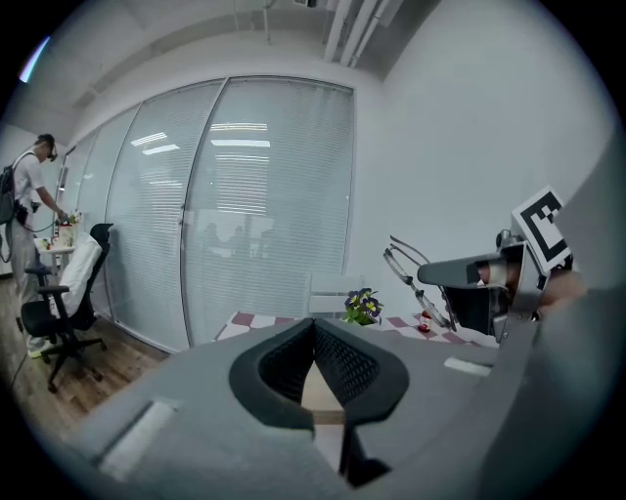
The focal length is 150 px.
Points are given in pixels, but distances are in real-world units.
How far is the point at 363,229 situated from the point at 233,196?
0.842m

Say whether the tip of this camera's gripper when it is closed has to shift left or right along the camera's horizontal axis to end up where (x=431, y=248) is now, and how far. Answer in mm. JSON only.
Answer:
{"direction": "right", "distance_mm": 544}

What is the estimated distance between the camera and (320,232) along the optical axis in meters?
0.896

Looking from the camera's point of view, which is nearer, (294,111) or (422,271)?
(422,271)

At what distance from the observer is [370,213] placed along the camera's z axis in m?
0.914

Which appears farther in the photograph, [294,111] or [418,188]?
[294,111]

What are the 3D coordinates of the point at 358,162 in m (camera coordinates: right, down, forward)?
(0.306, -0.581, 0.885)

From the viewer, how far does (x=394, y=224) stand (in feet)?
2.814

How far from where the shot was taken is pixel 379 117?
0.889 meters

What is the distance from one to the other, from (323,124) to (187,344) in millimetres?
1914

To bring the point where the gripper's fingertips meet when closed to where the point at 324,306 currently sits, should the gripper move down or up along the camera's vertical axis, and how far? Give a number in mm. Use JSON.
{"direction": "down", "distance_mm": 289}

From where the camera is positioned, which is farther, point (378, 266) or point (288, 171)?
point (378, 266)

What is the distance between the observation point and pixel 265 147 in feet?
2.695

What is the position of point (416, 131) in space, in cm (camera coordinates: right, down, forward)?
(61.7, -70.5, 63.3)

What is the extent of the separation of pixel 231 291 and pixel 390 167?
4.482 feet

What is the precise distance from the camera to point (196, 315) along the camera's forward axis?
826 mm

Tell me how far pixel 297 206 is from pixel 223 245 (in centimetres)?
51.8

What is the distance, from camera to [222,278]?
83.9 cm

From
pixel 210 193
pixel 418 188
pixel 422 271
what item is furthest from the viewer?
pixel 210 193

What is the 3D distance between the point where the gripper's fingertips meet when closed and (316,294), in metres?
0.759

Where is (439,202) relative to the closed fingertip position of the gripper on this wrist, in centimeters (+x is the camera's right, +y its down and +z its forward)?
(57.6, -26.7, 43.1)

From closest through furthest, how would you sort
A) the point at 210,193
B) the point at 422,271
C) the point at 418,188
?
the point at 422,271 < the point at 418,188 < the point at 210,193

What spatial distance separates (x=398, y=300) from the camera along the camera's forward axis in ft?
2.429

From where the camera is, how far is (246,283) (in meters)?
0.858

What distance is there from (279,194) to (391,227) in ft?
2.415

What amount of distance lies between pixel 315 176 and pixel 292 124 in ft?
1.407

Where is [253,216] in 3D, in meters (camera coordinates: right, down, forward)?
(-0.354, -0.197, 0.841)
